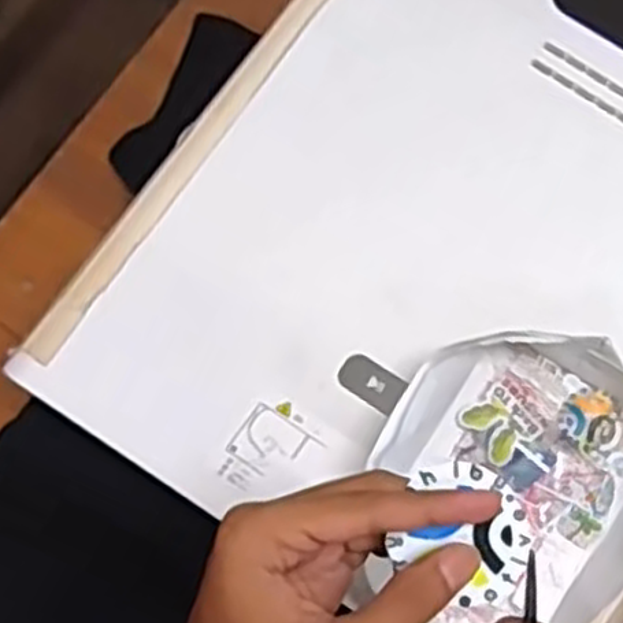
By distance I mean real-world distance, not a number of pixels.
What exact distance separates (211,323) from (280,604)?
0.30 meters

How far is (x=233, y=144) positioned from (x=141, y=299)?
0.12 metres

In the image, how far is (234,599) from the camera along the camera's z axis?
0.34 meters

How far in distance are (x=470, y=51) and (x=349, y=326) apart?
20.8 cm

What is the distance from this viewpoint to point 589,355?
547mm

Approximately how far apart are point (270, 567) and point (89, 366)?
31.2 centimetres

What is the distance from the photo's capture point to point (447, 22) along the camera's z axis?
0.68 metres

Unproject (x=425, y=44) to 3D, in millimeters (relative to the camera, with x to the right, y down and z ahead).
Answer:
(79, -175, 677)

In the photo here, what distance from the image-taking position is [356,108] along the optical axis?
66.6 cm

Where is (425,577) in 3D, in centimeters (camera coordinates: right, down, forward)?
(4.1, 9.8, 34.3)

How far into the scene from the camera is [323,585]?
0.38 metres

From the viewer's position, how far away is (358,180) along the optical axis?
0.65 meters

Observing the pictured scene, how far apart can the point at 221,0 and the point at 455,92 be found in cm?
31.5

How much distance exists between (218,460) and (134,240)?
0.16 meters

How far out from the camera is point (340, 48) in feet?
2.23

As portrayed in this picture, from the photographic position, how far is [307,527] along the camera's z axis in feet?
1.14

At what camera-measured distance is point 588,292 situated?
60.6cm

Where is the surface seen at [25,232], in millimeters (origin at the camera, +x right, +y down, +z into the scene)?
(-225, -58, 844)
